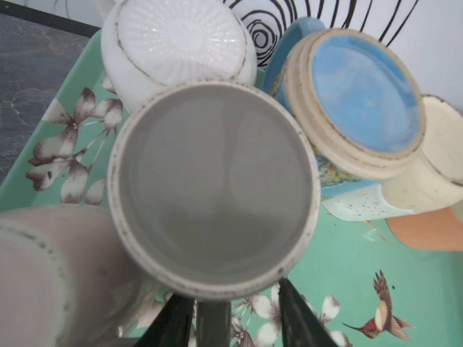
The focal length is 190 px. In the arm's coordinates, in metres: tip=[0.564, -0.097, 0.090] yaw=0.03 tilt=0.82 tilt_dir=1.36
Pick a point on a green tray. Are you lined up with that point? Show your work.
Green tray: at (412, 270)
Going straight down, the gripper lands at: (214, 268)
Error right in the image ≈ 0.219 m
Error up in the image ≈ -0.009 m
Image right, in the arm's axes = (cos(yaw), sin(yaw)) = (cos(0.03), sin(0.03)) = (1.000, 0.030)
Image up, in the arm's axes = (-sin(yaw), cos(yaw)) = (-0.030, 1.000)
Move = error right × image right + error up × image up = 0.219 × (1.000, 0.030) + (-0.009) × (-0.030, 1.000) = (0.219, -0.002) m
Target = tip + move = (0.564, -0.097) + (0.219, -0.002) = (0.783, -0.099) m
Distance to move = √(0.219² + (-0.002)²) = 0.219 m
Lined up (within 0.02 m)? 0.219 ≥ 0.02, so no
